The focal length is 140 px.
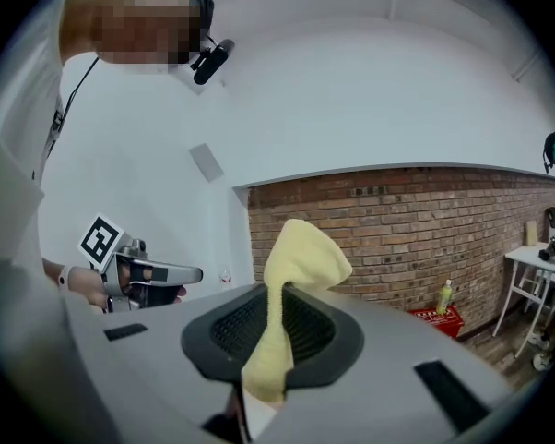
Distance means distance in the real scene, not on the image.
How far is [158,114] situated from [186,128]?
0.642 feet

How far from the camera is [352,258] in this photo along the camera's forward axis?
0.762m

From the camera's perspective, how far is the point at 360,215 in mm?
741

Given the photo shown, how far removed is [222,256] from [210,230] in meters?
0.179

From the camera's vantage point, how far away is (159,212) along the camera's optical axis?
20.94 inches

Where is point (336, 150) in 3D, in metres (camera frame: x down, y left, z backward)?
(-0.362, -0.300, -0.630)

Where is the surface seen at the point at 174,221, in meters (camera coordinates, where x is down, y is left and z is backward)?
(0.000, 0.516, -0.606)

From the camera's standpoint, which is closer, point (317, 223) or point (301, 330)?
point (301, 330)

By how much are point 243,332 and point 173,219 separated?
0.727 m

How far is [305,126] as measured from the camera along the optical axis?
0.667m

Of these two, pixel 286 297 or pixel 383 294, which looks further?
pixel 383 294

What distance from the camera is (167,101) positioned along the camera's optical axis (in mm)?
502

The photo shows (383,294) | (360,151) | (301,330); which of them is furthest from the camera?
(383,294)

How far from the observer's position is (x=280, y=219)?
35.31 inches

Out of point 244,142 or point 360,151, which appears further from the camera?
point 244,142

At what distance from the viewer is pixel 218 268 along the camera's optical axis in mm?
772

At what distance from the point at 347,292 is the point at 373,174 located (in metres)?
0.726

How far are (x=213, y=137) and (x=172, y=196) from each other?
463 millimetres

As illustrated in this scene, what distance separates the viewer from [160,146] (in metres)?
0.523

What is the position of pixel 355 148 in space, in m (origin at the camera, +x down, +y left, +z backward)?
(-0.366, -0.395, -0.600)

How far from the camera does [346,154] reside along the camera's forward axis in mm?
617

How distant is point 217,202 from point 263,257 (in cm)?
47.3

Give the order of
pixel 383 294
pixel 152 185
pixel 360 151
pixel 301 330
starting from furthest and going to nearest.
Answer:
pixel 383 294 → pixel 360 151 → pixel 152 185 → pixel 301 330
